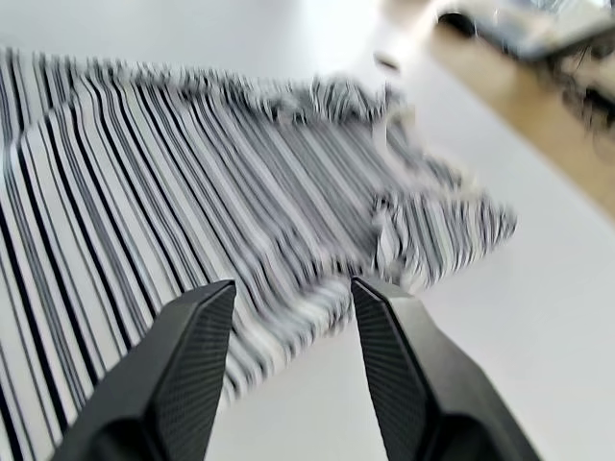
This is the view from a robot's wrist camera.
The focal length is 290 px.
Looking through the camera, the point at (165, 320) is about 7.2 centimeters away.
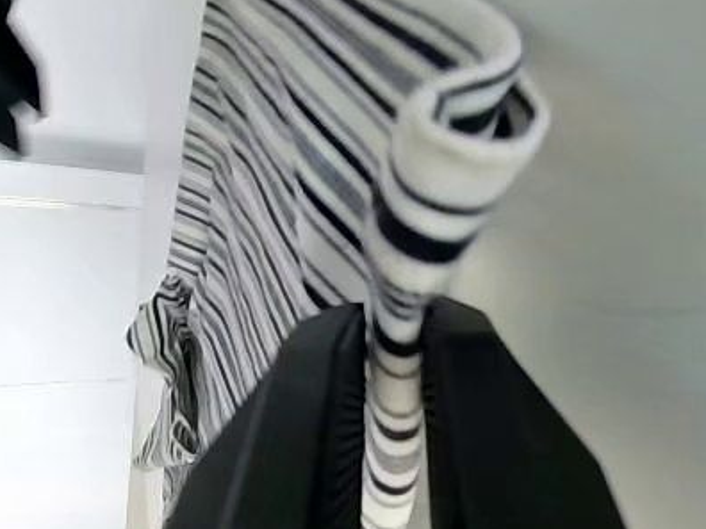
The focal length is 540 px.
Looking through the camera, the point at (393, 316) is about 8.0 centimeters away.
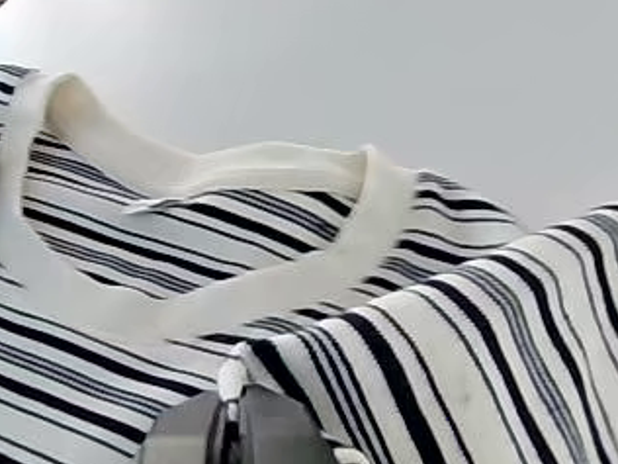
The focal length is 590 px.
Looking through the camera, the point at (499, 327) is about 13.5 centimeters away.
